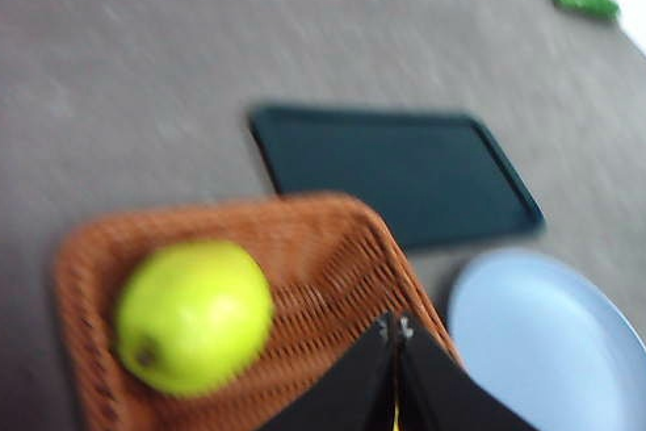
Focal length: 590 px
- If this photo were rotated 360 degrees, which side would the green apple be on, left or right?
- Left
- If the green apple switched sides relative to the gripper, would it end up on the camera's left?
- No
